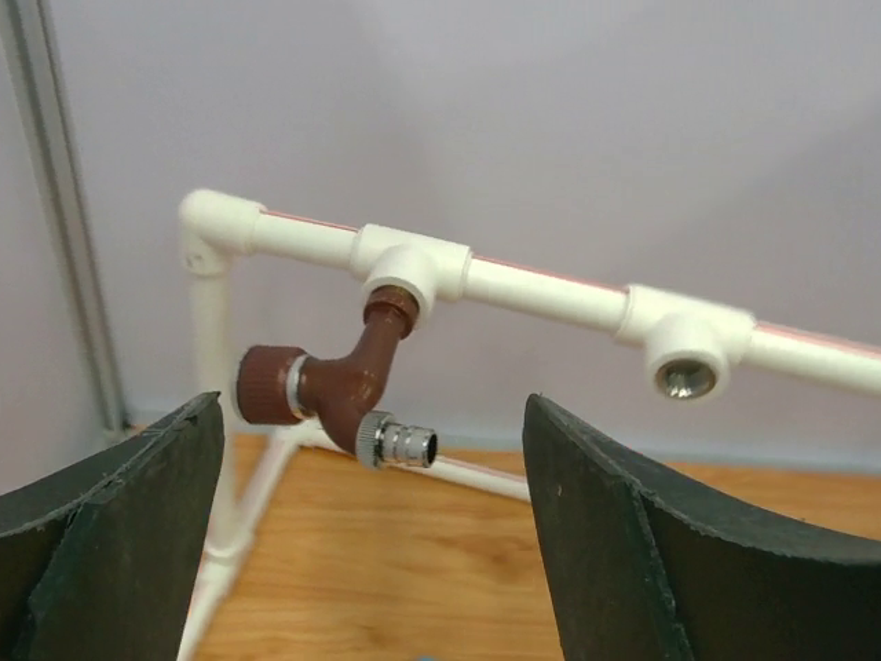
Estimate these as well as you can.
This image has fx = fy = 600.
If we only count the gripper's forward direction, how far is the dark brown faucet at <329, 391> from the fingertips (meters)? Around 0.056m forward.
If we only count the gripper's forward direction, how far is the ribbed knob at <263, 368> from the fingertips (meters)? Around 0.067m forward.
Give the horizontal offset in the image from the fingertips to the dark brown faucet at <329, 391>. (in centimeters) 1.9cm left to line up with the dark brown faucet at <329, 391>.
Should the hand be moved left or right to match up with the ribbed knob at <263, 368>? I'd say left.
